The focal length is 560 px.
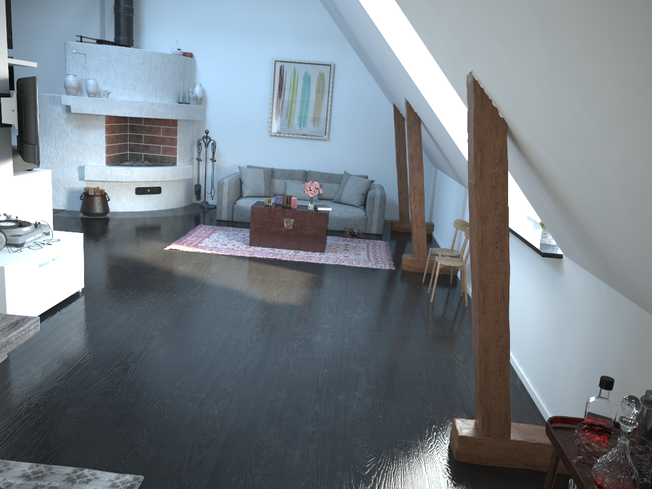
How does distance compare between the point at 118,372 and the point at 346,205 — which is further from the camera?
the point at 346,205

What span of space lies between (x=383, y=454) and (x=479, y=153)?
1542 millimetres

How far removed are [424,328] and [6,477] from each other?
309 cm

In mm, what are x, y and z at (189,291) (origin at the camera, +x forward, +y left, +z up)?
(5033, 1217, -417)

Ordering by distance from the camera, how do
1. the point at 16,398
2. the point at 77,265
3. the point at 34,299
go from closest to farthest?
1. the point at 16,398
2. the point at 34,299
3. the point at 77,265

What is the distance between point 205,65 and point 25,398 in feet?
22.8

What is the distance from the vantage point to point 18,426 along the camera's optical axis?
2.81 m

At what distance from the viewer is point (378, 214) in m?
8.04

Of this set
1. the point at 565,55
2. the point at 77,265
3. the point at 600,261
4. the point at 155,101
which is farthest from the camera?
the point at 155,101

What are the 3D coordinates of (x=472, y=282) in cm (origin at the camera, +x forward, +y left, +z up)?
(273, -71, -18)

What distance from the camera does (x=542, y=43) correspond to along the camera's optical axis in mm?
1496

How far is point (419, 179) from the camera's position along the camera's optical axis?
6076 millimetres

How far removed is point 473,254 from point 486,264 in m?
0.09

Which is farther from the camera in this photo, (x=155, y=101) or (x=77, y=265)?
(x=155, y=101)

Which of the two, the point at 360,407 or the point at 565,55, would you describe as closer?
the point at 565,55

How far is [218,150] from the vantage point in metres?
9.26

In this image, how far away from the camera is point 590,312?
9.34 ft

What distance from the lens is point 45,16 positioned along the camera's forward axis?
877 cm

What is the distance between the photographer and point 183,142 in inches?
349

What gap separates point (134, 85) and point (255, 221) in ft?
9.86

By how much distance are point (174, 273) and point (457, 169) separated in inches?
120

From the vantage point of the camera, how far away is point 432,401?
3.41 metres

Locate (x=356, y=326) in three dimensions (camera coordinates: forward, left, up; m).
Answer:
(4.51, -0.25, -0.66)
